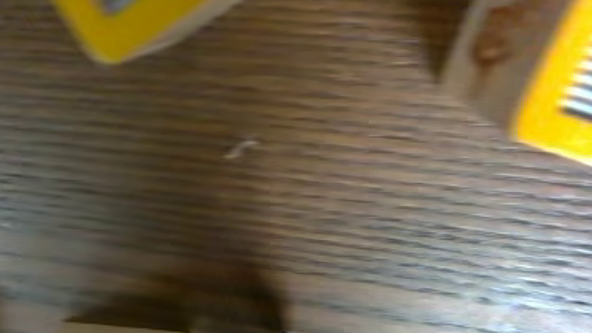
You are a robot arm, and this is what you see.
Operator: Work out how far point (x=236, y=304) is from the camera's viewpoint. [centimetres] Digits only.
Robot: 10.0
Operator: Seen from the camera, which is farther off, point (x=247, y=135) or point (x=495, y=75)?
Robot: point (x=247, y=135)
Operator: If I'm looking through this camera, how far away is point (x=419, y=264)? [centimetres] Digits only.
Robot: 9.7
Operator: What distance separates point (x=50, y=72) from the camera? [centimetres] Digits only.
Robot: 8.6
Operator: Point (x=543, y=197) — depth? [centimetres] Digits only.
Robot: 9.4
Operator: How far does point (x=203, y=326) lie from the point of view of this shot? [centimetres] Digits only.
Robot: 10.2
